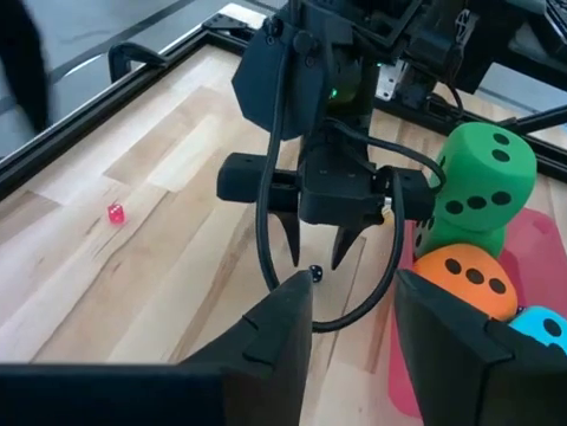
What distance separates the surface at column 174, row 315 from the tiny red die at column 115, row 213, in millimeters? 131 millimeters
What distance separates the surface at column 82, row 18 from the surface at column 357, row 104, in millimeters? 2565 millimeters
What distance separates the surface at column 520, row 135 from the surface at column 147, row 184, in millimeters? 574 millimeters
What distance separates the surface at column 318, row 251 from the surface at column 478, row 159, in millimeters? 195 millimeters
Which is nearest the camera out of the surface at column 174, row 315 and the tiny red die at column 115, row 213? The surface at column 174, row 315
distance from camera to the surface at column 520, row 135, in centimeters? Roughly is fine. 60 centimeters
